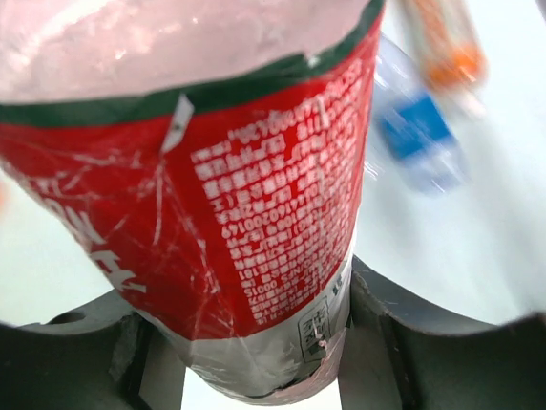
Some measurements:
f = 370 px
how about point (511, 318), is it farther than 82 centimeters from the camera no
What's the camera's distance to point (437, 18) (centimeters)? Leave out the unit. 47.1
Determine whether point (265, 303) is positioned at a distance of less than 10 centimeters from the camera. yes
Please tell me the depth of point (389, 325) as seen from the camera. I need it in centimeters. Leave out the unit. 7.2
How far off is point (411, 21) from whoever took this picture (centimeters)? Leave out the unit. 51.6
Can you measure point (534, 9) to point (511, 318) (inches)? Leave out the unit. 18.6
